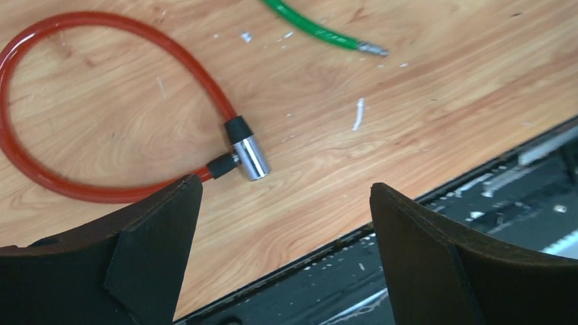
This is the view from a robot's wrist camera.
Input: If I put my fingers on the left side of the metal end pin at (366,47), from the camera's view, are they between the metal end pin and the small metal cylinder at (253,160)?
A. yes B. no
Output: A
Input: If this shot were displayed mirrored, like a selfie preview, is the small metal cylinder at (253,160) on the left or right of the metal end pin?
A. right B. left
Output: A
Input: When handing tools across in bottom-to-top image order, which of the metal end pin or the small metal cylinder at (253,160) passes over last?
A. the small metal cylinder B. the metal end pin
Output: B
